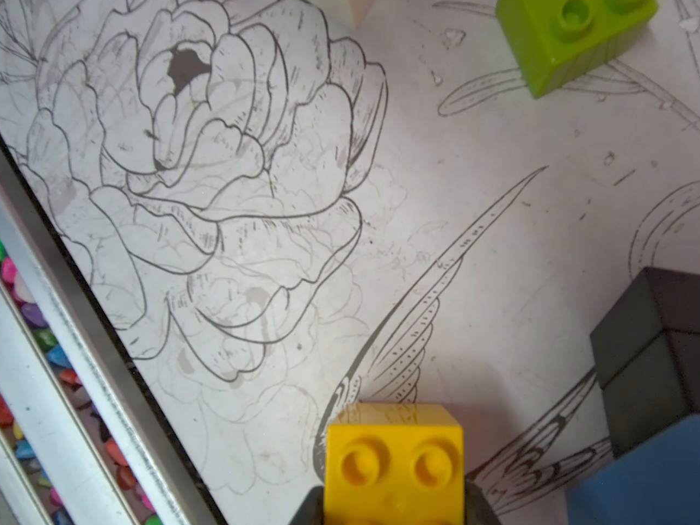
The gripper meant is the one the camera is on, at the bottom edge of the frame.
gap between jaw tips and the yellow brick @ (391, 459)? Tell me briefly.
It measures 0.019 m.
